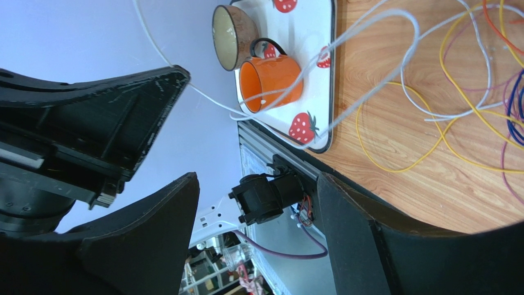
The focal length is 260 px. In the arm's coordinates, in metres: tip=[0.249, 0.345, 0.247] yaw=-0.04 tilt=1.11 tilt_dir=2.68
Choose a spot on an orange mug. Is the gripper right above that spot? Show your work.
Orange mug: pixel (270, 74)
Spot straight below the gripper: (478, 105)
Gap right in the picture ≈ -0.262 m
Gap up in the picture ≈ -0.017 m, after correcting for the viewing angle (in raw pixels, the point is above the landing spot)
Picture right, in the arm's axes = (cos(yaw), sin(yaw)) = (cos(-0.04), sin(-0.04)) = (0.999, -0.040)
Picture up, in the arm's axes = (-sin(yaw), cos(yaw)) = (0.040, 0.999)
Move = gap right · picture right + gap up · picture up = -0.262 · (0.999, -0.040) + (-0.017) · (0.040, 0.999) = (-0.262, -0.007) m
Goal = tip + move = (0.249, 0.345) + (-0.262, -0.007) = (-0.013, 0.338) m
Distance to move = √((-0.262)² + (-0.007)²) = 0.262 m
Lined up (within 0.02 m)? 0.262 ≥ 0.02, so no
